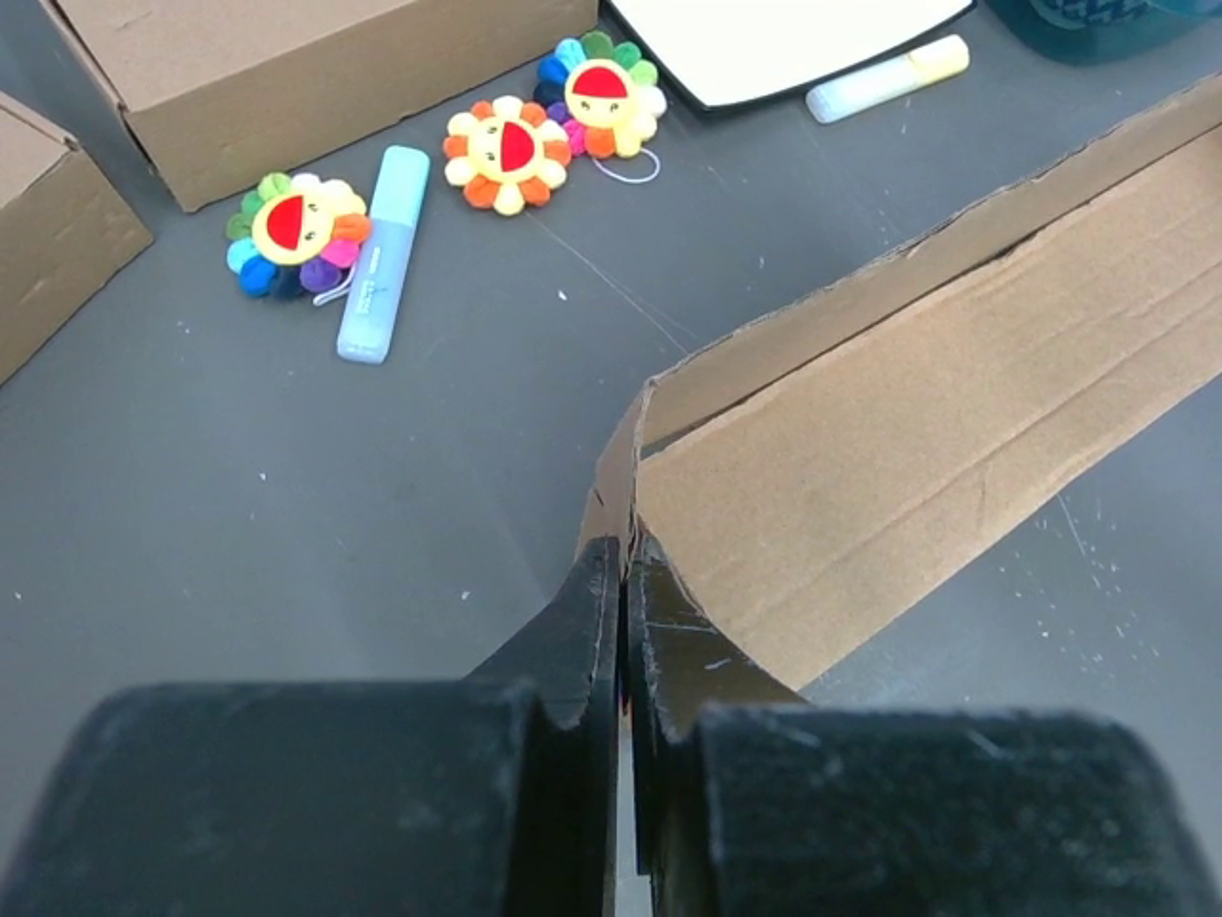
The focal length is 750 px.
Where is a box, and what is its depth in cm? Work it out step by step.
Location: (842, 453)
Opposite edges: (873, 266), (1047, 498)
Size in the image = sqrt((1047 - 873)^2 + (498 - 266)^2) = 290 px
Actual size: about 7.2 cm
Depth = focal length * actual size / size in the image = 750 * 7.2 / 290 = 18.6 cm
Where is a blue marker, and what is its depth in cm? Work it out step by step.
Location: (367, 329)
Opposite edges: (361, 250), (408, 260)
Size in the image = sqrt((408 - 361)^2 + (260 - 250)^2) = 48 px
Actual size: about 2.2 cm
Depth = focal length * actual size / size in the image = 750 * 2.2 / 48 = 34.4 cm
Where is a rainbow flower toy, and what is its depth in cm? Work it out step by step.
Location: (298, 230)
Opposite edges: (227, 228), (362, 243)
Size in the image = sqrt((362 - 227)^2 + (243 - 228)^2) = 136 px
Actual size: about 6.8 cm
Depth = focal length * actual size / size in the image = 750 * 6.8 / 136 = 37.5 cm
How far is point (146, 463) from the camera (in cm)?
33.0
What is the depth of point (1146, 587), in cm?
38.0
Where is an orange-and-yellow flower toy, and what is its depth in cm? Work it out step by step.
Location: (506, 151)
Opposite edges: (463, 113), (549, 199)
Size in the image = sqrt((549 - 463)^2 + (199 - 113)^2) = 122 px
Actual size: about 6.5 cm
Depth = focal length * actual size / size in the image = 750 * 6.5 / 122 = 40.0 cm
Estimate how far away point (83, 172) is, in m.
0.315
